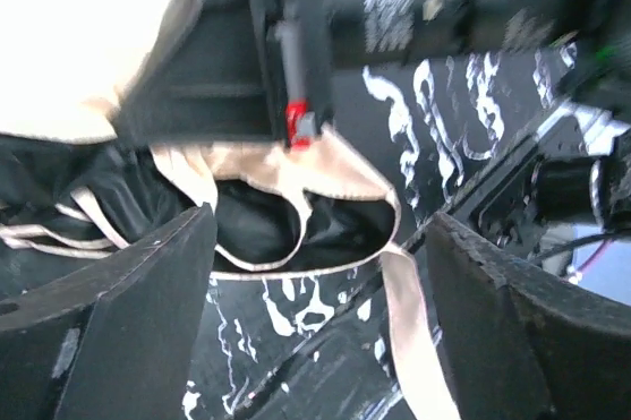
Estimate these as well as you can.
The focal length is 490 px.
Compute the distance along the gripper's forward axis from the finger tips to the beige fabric at x=324, y=170. A rough figure will do. Tell me briefly.
72mm along the approach axis.
how far left or right do the fingers have to go to be in line with the beige fabric at x=324, y=170
A rough figure will do. Tell me briefly.
Roughly 2mm right for the beige fabric at x=324, y=170.
